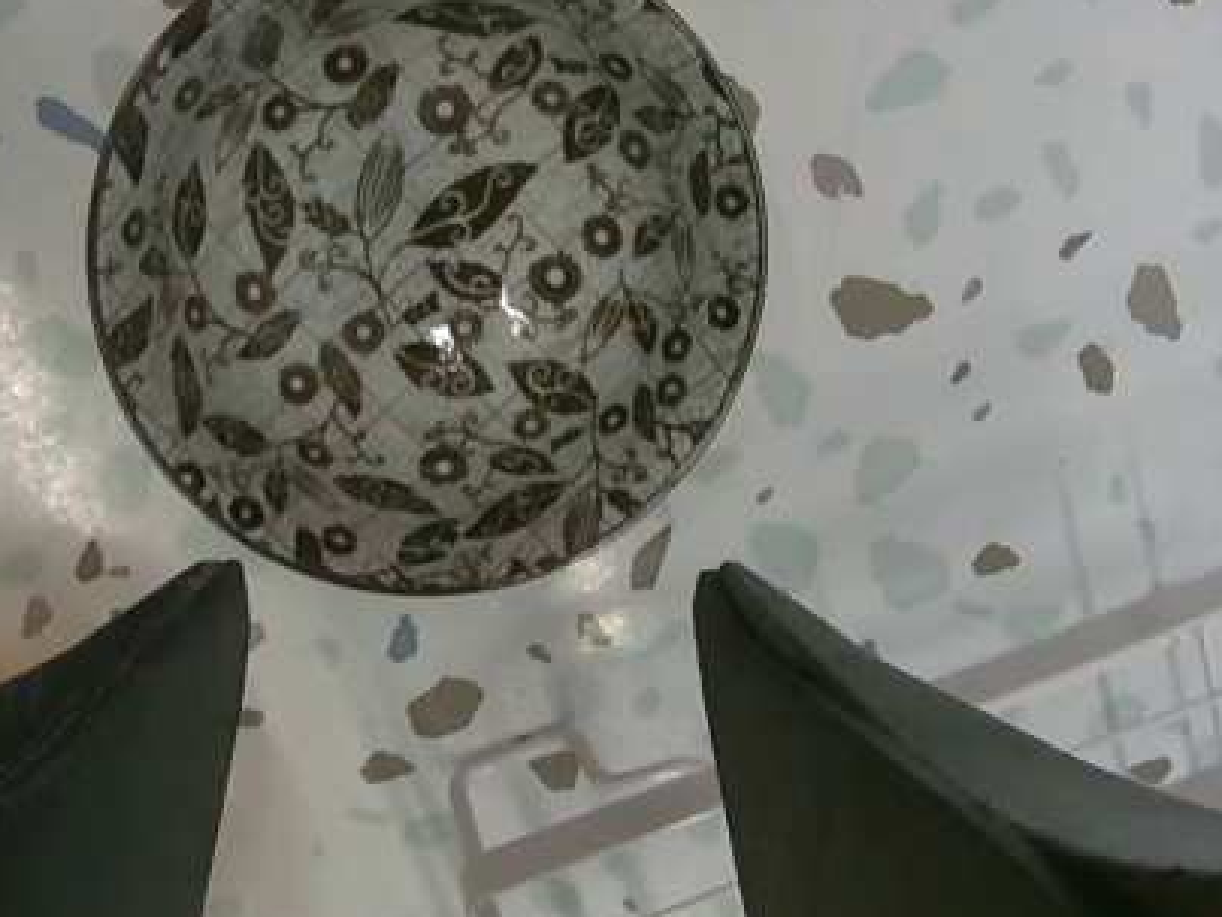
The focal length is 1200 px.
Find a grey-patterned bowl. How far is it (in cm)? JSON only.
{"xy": [431, 249], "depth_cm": 25.1}
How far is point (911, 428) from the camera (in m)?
0.285
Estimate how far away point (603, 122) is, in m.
0.232
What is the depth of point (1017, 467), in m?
0.292
